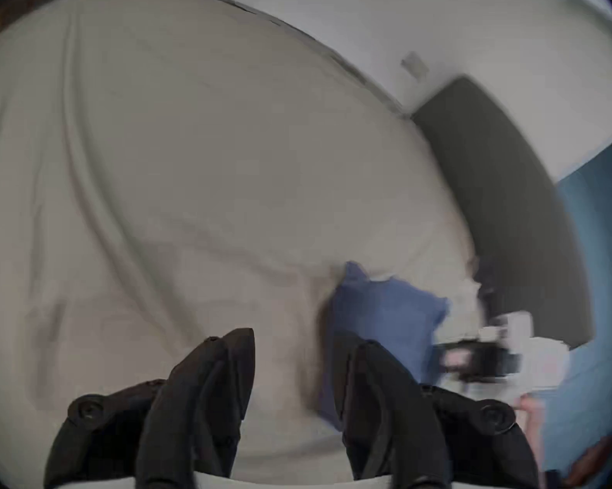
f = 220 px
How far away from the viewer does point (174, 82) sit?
about 18.9 centimetres
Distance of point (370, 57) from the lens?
about 84.6 centimetres
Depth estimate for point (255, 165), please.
about 22.4 centimetres
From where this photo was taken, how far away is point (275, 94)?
about 30.2 centimetres
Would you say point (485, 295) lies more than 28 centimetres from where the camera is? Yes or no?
yes
